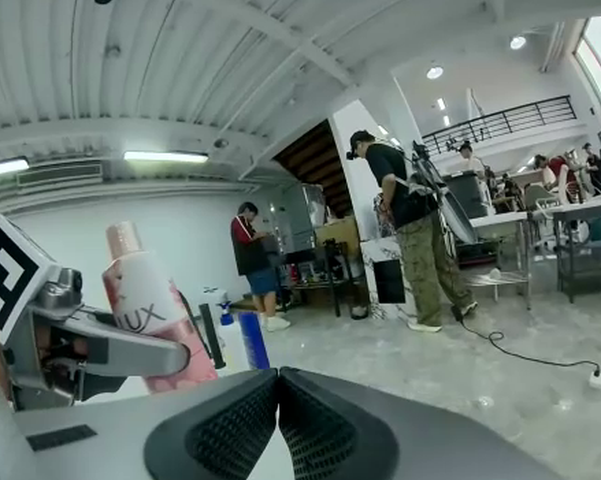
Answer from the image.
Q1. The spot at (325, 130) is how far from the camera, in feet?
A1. About 10.8 ft

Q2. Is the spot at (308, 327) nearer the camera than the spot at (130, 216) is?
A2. Yes

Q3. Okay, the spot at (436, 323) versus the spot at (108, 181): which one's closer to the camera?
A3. The spot at (436, 323)

